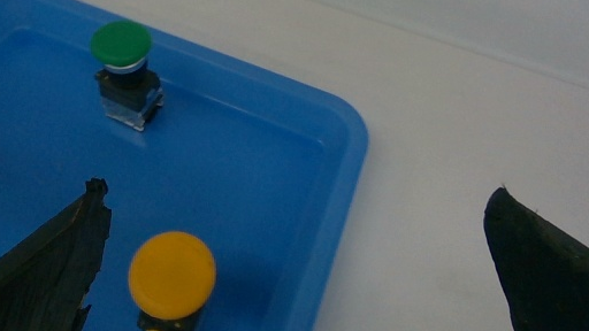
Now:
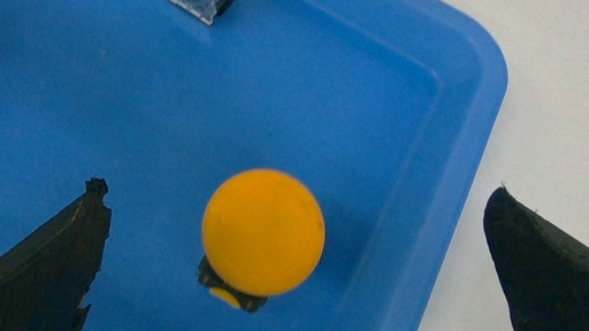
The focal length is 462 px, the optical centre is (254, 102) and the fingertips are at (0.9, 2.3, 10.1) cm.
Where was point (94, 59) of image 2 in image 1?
[52, 171]
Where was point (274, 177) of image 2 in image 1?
[176, 236]
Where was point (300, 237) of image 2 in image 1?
[197, 273]
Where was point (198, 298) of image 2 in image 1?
out of view
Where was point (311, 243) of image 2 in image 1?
[204, 276]
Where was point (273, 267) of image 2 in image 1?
[178, 298]
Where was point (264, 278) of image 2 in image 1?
[172, 307]
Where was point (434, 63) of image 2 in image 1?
[319, 134]
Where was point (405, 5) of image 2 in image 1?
[287, 94]
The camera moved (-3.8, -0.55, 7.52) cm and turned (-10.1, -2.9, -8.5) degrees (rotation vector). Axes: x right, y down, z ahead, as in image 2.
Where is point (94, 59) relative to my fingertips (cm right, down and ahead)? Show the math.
Match in image 1: (52, 171)
Lens distortion: small, but the parallax is too slight for a reliable depth
Estimated depth ≈ 24.5 cm
Right of the camera = (x - centre x) × depth / focal length = (94 - 254) × 24.5 / 462 = -8.5 cm
Down from the camera = (y - centre y) × depth / focal length = (59 - 102) × 24.5 / 462 = -2.3 cm
Offset = (right, down, depth) - fingertips = (-8.5, -2.3, 24.5) - (0.9, 2.3, 10.1) = (-9.4, -4.6, 14.4) cm
Between the fingers? no
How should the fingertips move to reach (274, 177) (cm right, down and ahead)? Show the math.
Match in image 1: (176, 236)
Lens distortion: small
Corrected for the turn = (176, 236) rotated by (10.1, 2.9, 8.5) degrees = (190, 140)
Parallax in x = 190 - 274 = -84 px
Pixels from centre = 190 - 254 = -64 px
Depth = (focal length × move right - pixels from centre × move ahead) / parallax = (462 × (-3.8) - (-64) × 7.52) / (-84) = (-1755.6 - (-481.28)) / (-84) = -1274.32 / (-84) = 15.2 cm
Right of the camera = (x - centre x) × depth / focal length = (274 - 254) × 15.2 / 462 = 0.7 cm
Down from the camera = (y - centre y) × depth / focal length = (177 - 102) × 15.2 / 462 = 2.5 cm
Offset = (right, down, depth) - fingertips = (0.7, 2.5, 15.2) - (0.9, 2.3, 10.1) = (-0.2, 0.2, 5.1) cm
Between the fingers? no
